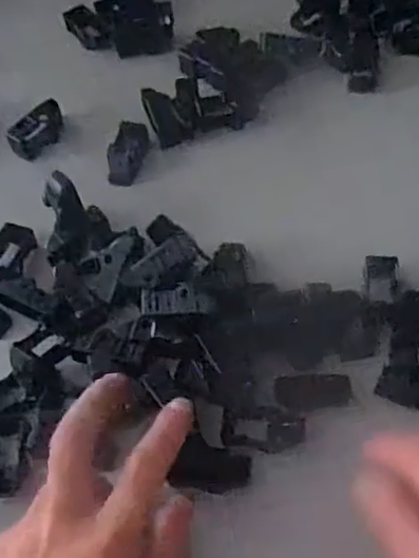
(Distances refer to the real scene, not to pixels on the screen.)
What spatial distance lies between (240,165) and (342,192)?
86 millimetres

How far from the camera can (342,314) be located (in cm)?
43.6

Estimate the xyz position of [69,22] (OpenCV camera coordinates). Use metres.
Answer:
(-0.121, -0.222, 0.617)

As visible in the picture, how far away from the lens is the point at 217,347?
413mm

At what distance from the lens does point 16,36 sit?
0.61m

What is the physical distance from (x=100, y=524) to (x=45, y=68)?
16.29 inches

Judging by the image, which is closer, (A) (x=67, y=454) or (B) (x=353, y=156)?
(A) (x=67, y=454)

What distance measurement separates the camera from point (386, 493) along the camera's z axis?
0.34 m

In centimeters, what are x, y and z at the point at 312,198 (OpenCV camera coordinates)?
(8.4, -6.5, 55.5)

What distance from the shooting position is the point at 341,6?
0.60 m

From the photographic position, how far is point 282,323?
428mm

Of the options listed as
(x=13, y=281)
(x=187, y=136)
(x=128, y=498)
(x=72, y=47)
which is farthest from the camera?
(x=72, y=47)

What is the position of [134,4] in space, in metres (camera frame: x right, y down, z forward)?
(-0.064, -0.237, 0.616)

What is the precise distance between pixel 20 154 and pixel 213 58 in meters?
0.17

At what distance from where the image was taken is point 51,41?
1.993ft

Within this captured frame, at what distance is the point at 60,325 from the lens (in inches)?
17.13

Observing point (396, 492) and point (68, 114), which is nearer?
point (396, 492)

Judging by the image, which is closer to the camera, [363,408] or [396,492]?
[396,492]

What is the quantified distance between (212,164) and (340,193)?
10.6 centimetres

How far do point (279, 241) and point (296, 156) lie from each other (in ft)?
0.23

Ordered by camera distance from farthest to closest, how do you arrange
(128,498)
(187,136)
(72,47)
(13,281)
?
(72,47)
(187,136)
(13,281)
(128,498)

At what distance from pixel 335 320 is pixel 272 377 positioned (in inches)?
2.28

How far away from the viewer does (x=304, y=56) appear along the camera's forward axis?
0.57 m
